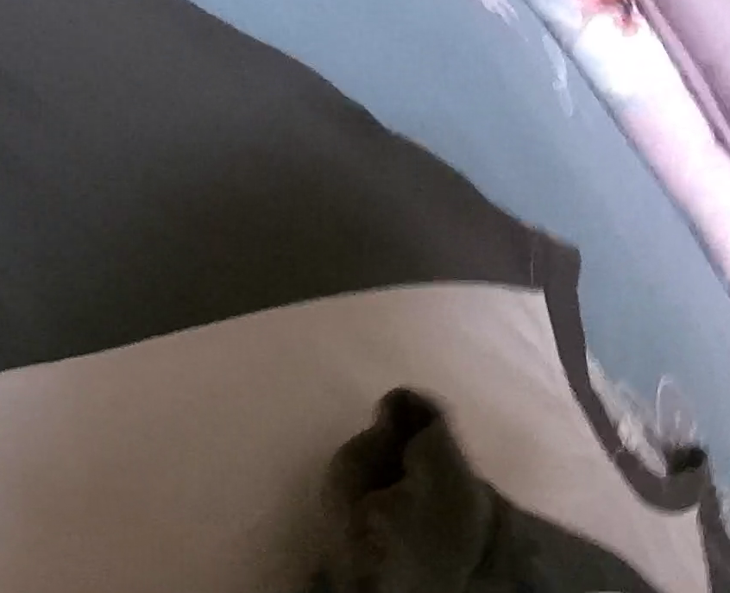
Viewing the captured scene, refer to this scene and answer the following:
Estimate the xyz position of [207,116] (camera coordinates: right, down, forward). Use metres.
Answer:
(-0.052, -0.060, 0.202)

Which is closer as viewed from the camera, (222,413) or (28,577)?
(28,577)

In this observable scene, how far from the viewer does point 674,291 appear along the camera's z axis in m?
0.480

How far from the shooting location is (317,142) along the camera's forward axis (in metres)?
0.229

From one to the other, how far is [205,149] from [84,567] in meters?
0.128

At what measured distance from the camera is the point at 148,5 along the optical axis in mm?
213

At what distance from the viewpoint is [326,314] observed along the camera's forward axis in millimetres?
195

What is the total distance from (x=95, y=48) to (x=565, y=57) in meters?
0.514

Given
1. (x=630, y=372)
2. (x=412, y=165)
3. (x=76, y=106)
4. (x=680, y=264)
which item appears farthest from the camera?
(x=680, y=264)

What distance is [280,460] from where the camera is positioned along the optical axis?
0.162 meters

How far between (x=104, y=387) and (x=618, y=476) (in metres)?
0.228

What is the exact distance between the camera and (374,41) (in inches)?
12.78

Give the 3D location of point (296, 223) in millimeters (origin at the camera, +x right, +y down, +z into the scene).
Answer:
(-22, -23, 205)

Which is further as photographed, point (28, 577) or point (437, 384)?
point (437, 384)

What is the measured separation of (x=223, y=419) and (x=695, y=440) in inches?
13.41

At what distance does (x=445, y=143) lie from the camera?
32.0cm

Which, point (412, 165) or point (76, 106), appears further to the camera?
point (412, 165)

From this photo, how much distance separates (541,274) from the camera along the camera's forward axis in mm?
286

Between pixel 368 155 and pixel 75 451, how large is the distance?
159 mm

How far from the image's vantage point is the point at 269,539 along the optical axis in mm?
148

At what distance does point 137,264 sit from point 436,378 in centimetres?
10.5

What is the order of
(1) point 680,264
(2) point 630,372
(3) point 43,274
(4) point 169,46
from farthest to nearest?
1. (1) point 680,264
2. (2) point 630,372
3. (4) point 169,46
4. (3) point 43,274

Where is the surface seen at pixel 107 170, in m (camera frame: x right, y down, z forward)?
(-0.072, -0.038, 0.170)
